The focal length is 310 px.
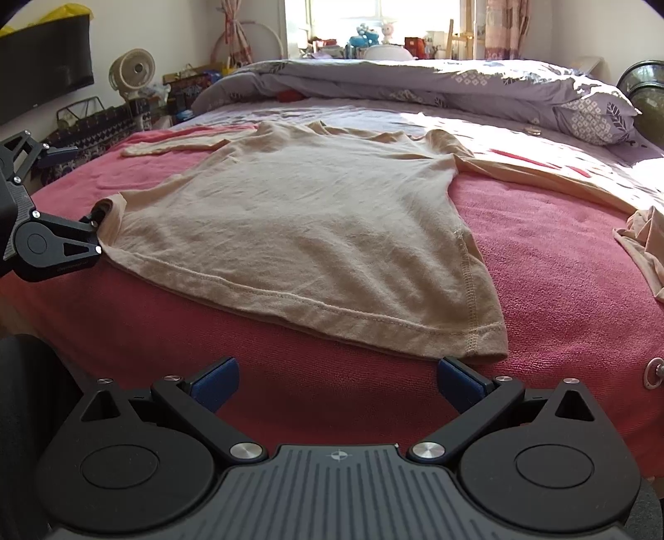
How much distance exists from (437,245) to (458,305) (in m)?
0.050

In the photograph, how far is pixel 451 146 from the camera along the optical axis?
1.467 ft

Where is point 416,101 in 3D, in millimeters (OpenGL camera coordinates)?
(293, 697, -1007)

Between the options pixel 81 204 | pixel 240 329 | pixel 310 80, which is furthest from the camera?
pixel 310 80

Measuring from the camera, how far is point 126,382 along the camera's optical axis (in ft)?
0.565

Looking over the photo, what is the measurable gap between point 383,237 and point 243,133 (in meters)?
0.512

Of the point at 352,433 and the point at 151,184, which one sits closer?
the point at 352,433

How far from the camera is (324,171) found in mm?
352

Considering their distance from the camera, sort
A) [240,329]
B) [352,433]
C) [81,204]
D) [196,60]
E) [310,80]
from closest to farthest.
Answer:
[352,433] → [240,329] → [81,204] → [310,80] → [196,60]

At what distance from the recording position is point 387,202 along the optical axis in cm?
27.0

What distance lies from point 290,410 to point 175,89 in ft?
7.846

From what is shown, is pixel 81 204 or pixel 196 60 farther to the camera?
pixel 196 60

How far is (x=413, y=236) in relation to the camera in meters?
0.210

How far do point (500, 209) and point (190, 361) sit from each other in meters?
0.311

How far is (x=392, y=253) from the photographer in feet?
0.653

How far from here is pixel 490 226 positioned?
0.252 m

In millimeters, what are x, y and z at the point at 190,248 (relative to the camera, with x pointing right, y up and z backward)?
(-110, 28, -211)

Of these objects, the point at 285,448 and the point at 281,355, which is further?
the point at 281,355

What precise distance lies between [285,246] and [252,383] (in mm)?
95

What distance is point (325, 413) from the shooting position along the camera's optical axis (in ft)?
0.490

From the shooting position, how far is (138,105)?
1.306 metres

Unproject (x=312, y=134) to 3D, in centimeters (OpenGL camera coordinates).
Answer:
(-4.6, 26.4, -49.7)

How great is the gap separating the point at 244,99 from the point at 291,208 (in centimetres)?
118.1
